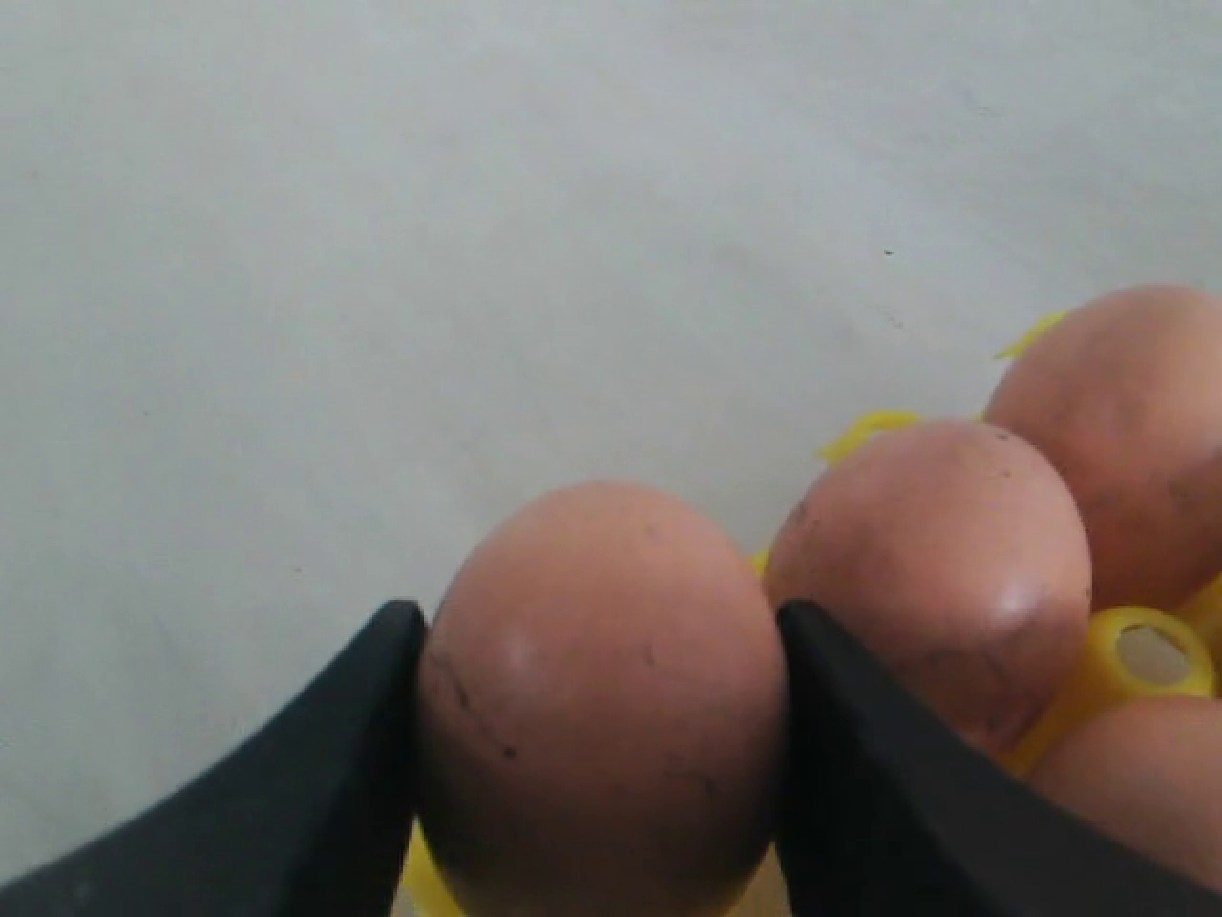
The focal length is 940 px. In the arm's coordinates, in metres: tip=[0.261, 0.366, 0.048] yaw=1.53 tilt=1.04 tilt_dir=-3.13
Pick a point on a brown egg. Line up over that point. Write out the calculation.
Brown egg: pixel (602, 717)
Where the gripper would land: (604, 668)
Error right in the image ~ 0.002 m
Error up in the image ~ -0.018 m
Image right, in the arm's axes = (cos(yaw), sin(yaw)) = (cos(1.53), sin(1.53)) = (0.041, 0.999)
Image up, in the arm's axes = (-sin(yaw), cos(yaw)) = (-0.999, 0.041)
Move = error right * image right + error up * image up = 0.002 * (0.041, 0.999) + (-0.018) * (-0.999, 0.041) = (0.018, 0.001) m
Target = tip + move = (0.261, 0.366) + (0.018, 0.001) = (0.279, 0.367) m
Distance to move = sqrt(0.018**2 + 0.001**2) = 0.018 m
Lined up before the move (within 0.02 m)? 0.018 < 0.02, so yes
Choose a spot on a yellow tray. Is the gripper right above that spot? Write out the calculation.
Yellow tray: pixel (1106, 673)
Where the gripper would land: (604, 668)
Error right in the image ~ 0.064 m
Error up in the image ~ 0.001 m
Image right, in the arm's axes = (cos(yaw), sin(yaw)) = (cos(1.53), sin(1.53)) = (0.041, 0.999)
Image up, in the arm's axes = (-sin(yaw), cos(yaw)) = (-0.999, 0.041)
Move = error right * image right + error up * image up = 0.064 * (0.041, 0.999) + 0.001 * (-0.999, 0.041) = (0.002, 0.064) m
Target = tip + move = (0.261, 0.366) + (0.002, 0.064) = (0.263, 0.430) m
Distance to move = sqrt(0.002**2 + 0.064**2) = 0.064 m
Lined up (within 0.02 m)? 0.064 >= 0.02, so no
